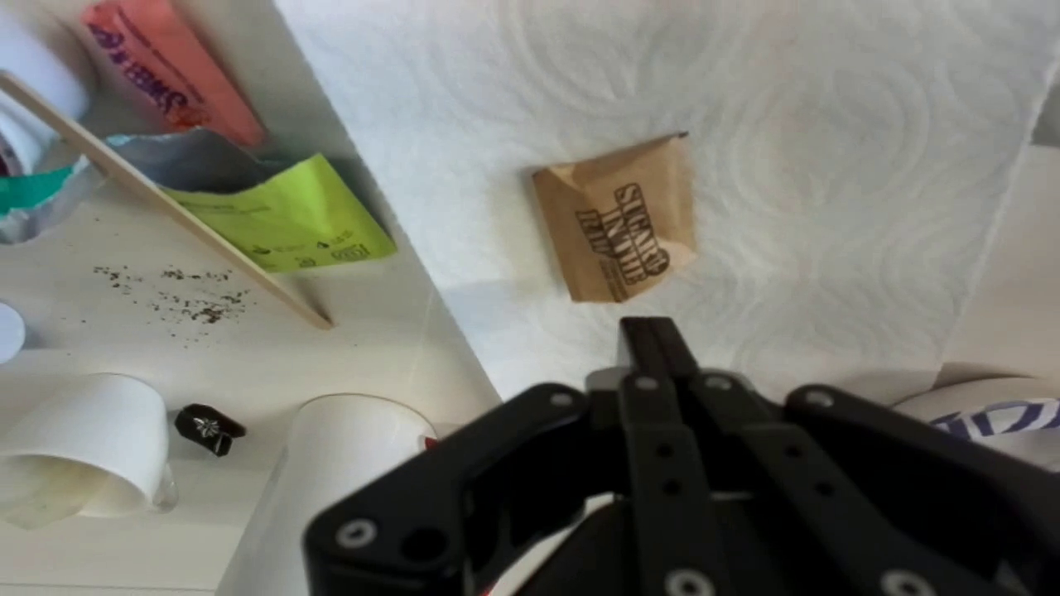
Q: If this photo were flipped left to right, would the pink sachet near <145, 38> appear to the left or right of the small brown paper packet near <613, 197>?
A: right
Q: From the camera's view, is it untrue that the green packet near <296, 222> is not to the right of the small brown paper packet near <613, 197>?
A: no
